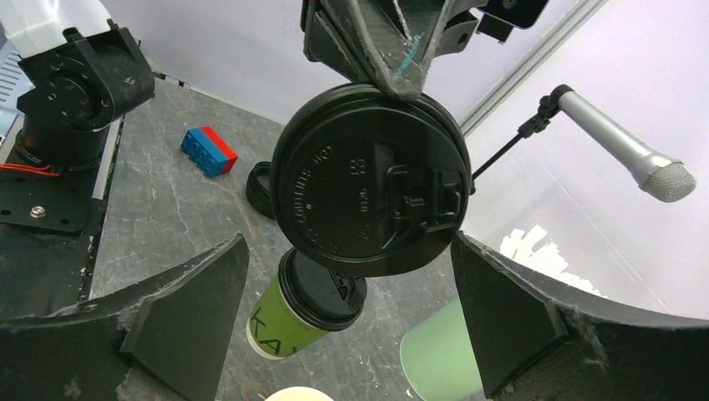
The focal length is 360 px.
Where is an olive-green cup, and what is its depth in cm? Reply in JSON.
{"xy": [311, 302], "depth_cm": 30.4}
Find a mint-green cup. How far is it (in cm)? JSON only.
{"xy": [436, 355], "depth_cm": 44.3}
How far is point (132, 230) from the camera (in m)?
0.376
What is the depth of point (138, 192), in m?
0.411
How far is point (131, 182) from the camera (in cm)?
41.5
